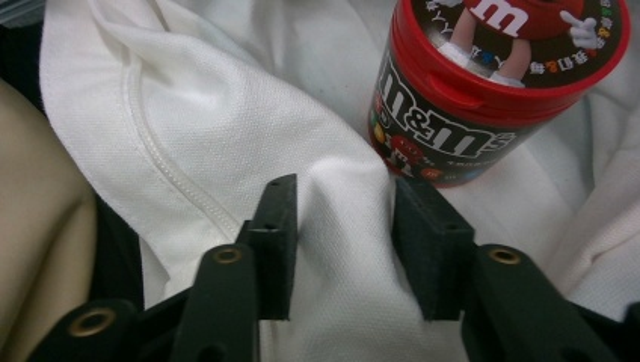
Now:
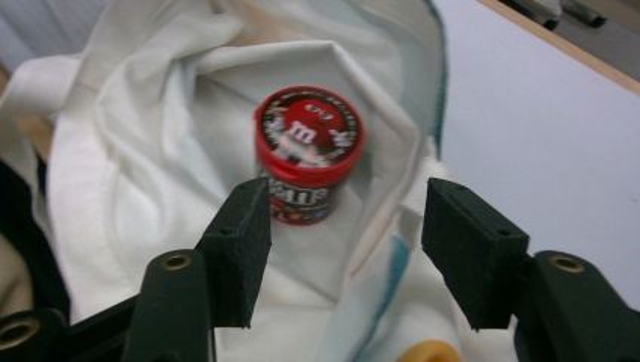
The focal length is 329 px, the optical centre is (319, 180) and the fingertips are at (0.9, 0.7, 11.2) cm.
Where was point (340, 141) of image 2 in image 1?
[583, 35]
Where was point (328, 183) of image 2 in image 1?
[532, 122]
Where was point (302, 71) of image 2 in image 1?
out of view
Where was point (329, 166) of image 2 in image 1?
[552, 87]
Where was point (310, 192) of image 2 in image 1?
[485, 136]
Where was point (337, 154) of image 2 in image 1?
[570, 64]
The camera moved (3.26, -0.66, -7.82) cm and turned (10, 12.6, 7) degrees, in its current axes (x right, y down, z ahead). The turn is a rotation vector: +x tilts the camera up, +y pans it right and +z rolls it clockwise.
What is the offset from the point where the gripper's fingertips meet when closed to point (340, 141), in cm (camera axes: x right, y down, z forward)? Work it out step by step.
Same point in image 1: (583, 35)
Lens distortion: small
With the camera's turn undone = (583, 35) rotated by (-10, -12.6, -7) degrees = (457, 91)
Disparity in x = 457 - 340 = 117 px
Pixels from centre = 457 - 319 = 138 px
Depth = (focal length * move right - pixels from centre * move ahead) / disparity = (329 * 3.26 - 138 * (-7.82)) / 117 = (1072.54 - (-1079.16)) / 117 = 2151.7 / 117 = 18.4 cm
Right of the camera = (x - centre x) * depth / focal length = (340 - 319) * 18.4 / 329 = 1.2 cm
Down from the camera = (y - centre y) * depth / focal length = (141 - 180) * 18.4 / 329 = -2.2 cm
Offset = (right, down, depth) - fingertips = (1.2, -2.2, 18.4) - (0.9, 0.7, 11.2) = (0.3, -2.9, 7.2) cm
Between the fingers? no
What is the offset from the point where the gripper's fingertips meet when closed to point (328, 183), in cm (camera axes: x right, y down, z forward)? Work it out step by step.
Same point in image 1: (532, 122)
Lens distortion: small
With the camera's turn undone = (532, 122) rotated by (-10, -12.6, -7) degrees = (434, 165)
Disparity in x = 434 - 328 = 106 px
Pixels from centre = 434 - 319 = 115 px
Depth = (focal length * move right - pixels from centre * move ahead) / disparity = (329 * 3.26 - 115 * (-7.82)) / 106 = (1072.54 - (-899.3)) / 106 = 1971.84 / 106 = 18.6 cm
Right of the camera = (x - centre x) * depth / focal length = (328 - 319) * 18.6 / 329 = 0.5 cm
Down from the camera = (y - centre y) * depth / focal length = (183 - 180) * 18.6 / 329 = 0.2 cm
Offset = (right, down, depth) - fingertips = (0.5, 0.2, 18.6) - (0.9, 0.7, 11.2) = (-0.4, -0.5, 7.4) cm
Between the fingers? no
